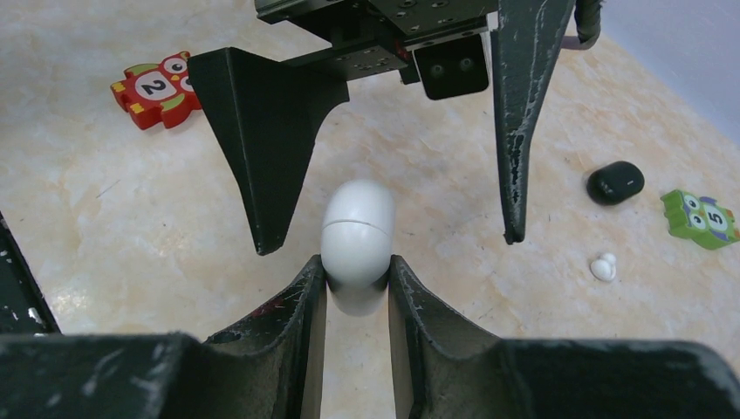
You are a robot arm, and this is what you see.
What's the end-to-end length of the white case in centimetres? -> Around 4.9 centimetres, longest side.
will need to grip the white case, how wide is it
[centimetres] -> About 2.4 centimetres across.
How far back from the lens is the green owl in centimetres? -> It's 38.0 centimetres away.
Please give distance of the white case @ column 357, row 228 from the green owl @ column 697, row 219. [centimetres] -> They're about 42.7 centimetres apart.
